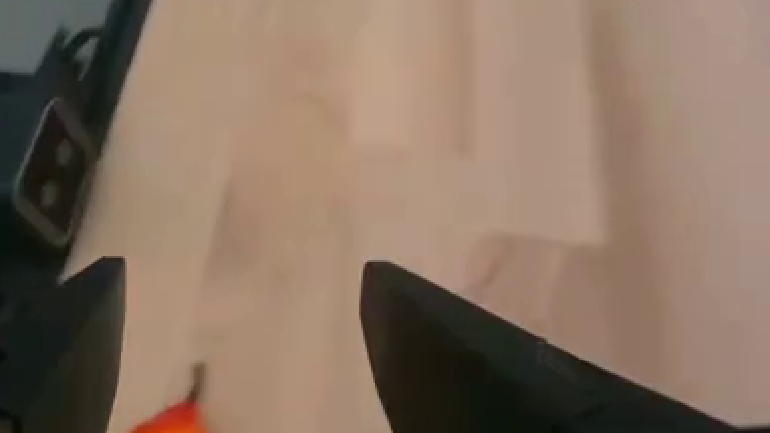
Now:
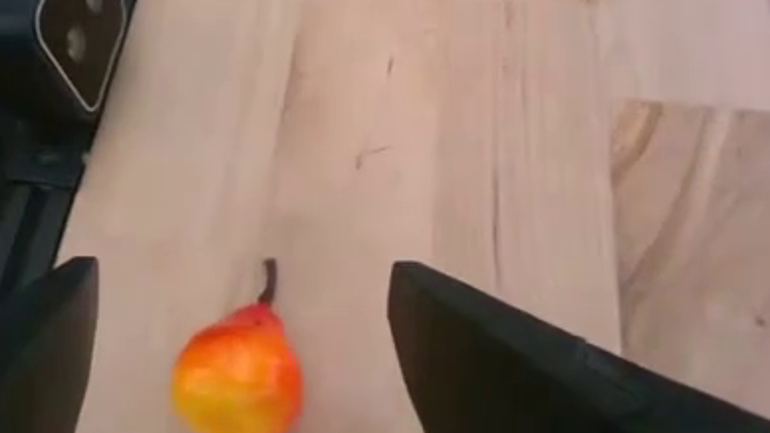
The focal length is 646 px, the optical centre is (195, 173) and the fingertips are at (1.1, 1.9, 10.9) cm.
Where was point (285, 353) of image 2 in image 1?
out of view
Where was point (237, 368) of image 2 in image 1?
out of view
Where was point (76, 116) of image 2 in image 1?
[49, 250]
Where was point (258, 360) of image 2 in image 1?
out of view
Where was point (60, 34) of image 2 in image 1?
[36, 188]
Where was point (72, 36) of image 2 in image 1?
[46, 187]
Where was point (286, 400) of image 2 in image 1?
out of view
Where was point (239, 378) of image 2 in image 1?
out of view
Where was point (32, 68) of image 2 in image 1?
[15, 218]
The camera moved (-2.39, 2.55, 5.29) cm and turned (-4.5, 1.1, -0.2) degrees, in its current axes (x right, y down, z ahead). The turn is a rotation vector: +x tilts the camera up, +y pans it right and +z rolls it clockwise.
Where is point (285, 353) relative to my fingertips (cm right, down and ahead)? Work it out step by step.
Same point in image 1: out of view, so can't triangulate
Depth by eye ≈ 14.7 cm
Right of the camera = (x − centre x) × depth / focal length = (285 − 195) × 14.7 / 646 = 2.0 cm
Down from the camera = (y − centre y) × depth / focal length = (353 − 173) × 14.7 / 646 = 4.1 cm
Offset = (right, down, depth) − fingertips = (2.0, 4.1, 14.7) − (1.1, 1.9, 10.9) = (0.9, 2.2, 3.8) cm
Between the fingers? no
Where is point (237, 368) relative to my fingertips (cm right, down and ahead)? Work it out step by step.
Same point in image 1: out of view, so can't triangulate
Depth by eye ≈ 14.3 cm
Right of the camera = (x − centre x) × depth / focal length = (237 − 195) × 14.3 / 646 = 0.9 cm
Down from the camera = (y − centre y) × depth / focal length = (368 − 173) × 14.3 / 646 = 4.3 cm
Offset = (right, down, depth) − fingertips = (0.9, 4.3, 14.3) − (1.1, 1.9, 10.9) = (-0.2, 2.4, 3.4) cm
Between the fingers? no
